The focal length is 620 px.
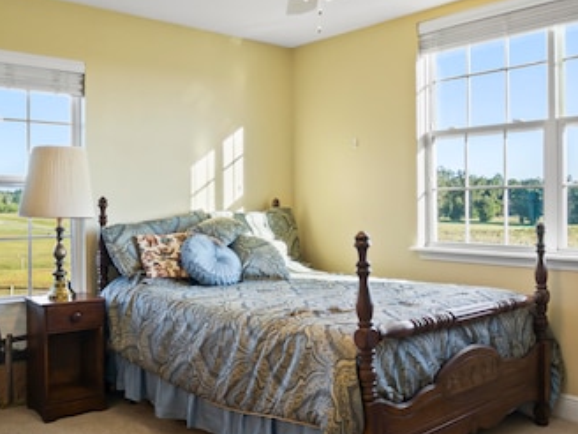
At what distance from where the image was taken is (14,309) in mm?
3847

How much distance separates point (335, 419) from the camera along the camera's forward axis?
229 centimetres

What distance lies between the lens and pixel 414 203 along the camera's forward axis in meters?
4.17

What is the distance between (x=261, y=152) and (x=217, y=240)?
3.68 feet

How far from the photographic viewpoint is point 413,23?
414 cm

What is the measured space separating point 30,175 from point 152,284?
0.91 meters

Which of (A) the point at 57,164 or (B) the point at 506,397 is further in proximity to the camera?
(A) the point at 57,164

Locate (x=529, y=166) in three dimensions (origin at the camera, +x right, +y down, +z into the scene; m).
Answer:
(1.43, -0.30, 3.62)

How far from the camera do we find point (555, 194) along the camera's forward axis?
3.48 metres

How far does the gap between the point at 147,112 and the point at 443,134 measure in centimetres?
202

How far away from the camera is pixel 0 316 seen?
12.5 feet

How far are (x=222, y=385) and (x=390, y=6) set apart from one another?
2.60 m

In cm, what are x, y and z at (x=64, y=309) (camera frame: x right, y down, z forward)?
(-126, 52, 357)

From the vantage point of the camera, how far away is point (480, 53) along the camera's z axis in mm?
3866

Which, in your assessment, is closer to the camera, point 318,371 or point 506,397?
point 318,371

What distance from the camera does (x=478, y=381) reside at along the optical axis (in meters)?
2.79

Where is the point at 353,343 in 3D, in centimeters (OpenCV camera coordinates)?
(25, 48, 235)

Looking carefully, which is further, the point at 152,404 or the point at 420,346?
the point at 152,404

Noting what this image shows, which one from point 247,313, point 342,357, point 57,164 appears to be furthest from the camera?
point 57,164

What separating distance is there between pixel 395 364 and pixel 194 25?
304 centimetres

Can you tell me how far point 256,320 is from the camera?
9.10 ft

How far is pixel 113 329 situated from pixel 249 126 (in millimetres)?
1923

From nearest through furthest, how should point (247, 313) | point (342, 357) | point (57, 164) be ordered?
point (342, 357) → point (247, 313) → point (57, 164)
